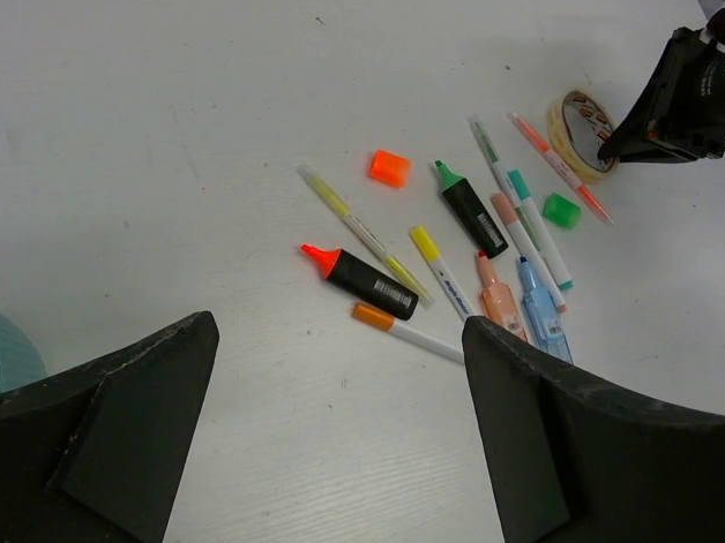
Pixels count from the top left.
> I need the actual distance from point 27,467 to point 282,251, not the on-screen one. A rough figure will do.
~28 cm.
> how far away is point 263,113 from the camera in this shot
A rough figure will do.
~37 cm.
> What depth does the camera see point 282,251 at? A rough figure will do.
~35 cm.
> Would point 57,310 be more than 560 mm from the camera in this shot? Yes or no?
No.
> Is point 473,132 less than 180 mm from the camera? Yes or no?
No.
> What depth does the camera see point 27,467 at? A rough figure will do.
~7 cm.
